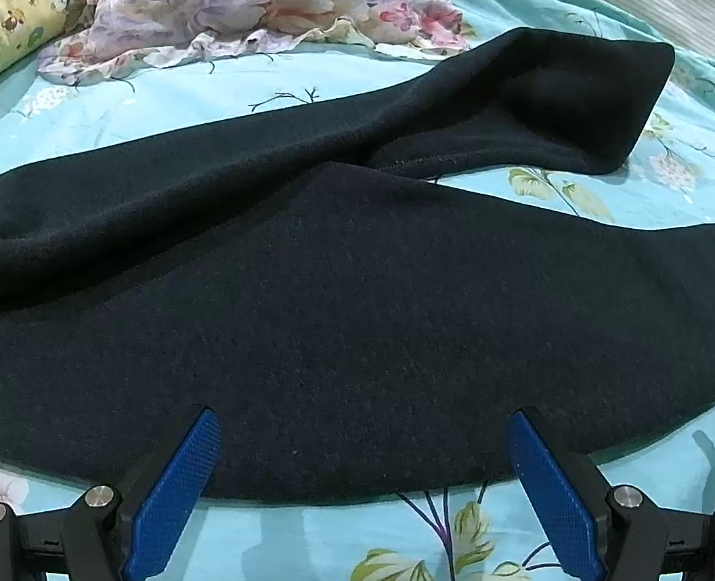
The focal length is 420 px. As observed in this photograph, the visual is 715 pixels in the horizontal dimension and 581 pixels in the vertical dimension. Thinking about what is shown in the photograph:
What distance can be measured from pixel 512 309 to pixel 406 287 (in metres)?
0.050

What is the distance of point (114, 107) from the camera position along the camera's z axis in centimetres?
28.6

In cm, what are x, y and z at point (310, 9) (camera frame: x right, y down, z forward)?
(-4.8, -28.3, 35.0)

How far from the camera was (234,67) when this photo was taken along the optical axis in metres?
0.326

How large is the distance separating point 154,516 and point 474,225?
191 millimetres

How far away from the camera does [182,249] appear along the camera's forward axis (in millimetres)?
186

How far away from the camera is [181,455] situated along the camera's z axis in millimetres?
86

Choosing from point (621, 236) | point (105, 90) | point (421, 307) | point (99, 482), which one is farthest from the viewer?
point (105, 90)

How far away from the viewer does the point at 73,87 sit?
1.018 ft

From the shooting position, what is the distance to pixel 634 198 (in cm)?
25.5

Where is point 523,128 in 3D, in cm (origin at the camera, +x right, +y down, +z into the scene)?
(12.7, -12.5, 28.8)

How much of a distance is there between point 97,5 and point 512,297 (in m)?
0.539

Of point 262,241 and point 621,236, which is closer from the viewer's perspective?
point 262,241

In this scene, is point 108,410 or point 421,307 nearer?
point 108,410

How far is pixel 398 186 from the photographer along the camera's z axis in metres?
0.217

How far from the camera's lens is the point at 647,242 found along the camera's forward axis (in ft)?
0.712

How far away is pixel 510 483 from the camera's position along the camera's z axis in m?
0.134

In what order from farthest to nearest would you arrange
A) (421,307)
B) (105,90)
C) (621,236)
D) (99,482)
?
(105,90)
(621,236)
(421,307)
(99,482)

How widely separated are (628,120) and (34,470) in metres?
0.414

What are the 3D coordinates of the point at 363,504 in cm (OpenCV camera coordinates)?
(0.2, 7.2, 12.8)

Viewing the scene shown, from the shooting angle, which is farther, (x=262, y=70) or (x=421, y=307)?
(x=262, y=70)

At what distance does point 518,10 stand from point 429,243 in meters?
0.421

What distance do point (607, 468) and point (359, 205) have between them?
6.65 inches
